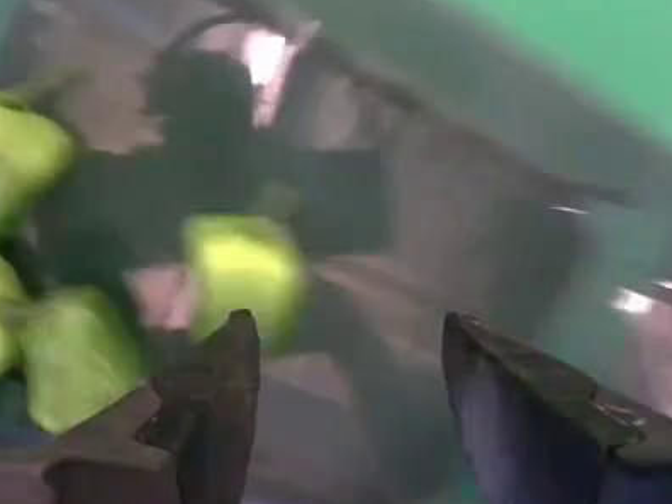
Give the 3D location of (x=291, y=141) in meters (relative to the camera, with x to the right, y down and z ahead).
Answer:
(-0.013, -0.030, 0.149)

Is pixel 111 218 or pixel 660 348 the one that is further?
pixel 660 348

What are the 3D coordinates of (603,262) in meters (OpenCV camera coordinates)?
(0.088, 0.003, 0.187)

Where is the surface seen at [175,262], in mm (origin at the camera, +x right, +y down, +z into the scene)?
(-45, 3, 152)

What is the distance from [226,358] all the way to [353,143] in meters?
0.088

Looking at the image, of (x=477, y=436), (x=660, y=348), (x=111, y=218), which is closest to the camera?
(x=477, y=436)

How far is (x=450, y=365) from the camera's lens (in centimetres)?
10.4

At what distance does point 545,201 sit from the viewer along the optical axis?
0.572 feet

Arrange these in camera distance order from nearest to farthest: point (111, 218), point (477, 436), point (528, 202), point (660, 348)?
1. point (477, 436)
2. point (111, 218)
3. point (528, 202)
4. point (660, 348)

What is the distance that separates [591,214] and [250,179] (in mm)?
109

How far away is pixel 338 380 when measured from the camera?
0.177 metres

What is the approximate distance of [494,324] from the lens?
186 mm

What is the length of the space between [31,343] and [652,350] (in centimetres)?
20.6

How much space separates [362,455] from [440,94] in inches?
4.72

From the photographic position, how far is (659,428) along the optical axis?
65mm

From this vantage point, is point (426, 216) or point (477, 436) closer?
point (477, 436)

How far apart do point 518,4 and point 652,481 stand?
0.449ft

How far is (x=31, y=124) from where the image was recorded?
4.91 inches

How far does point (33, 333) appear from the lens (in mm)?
129

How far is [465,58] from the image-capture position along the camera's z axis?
0.152 m

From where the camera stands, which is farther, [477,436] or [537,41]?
[537,41]

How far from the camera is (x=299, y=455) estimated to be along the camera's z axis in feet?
0.598

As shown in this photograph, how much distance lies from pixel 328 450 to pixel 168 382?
12.2 centimetres
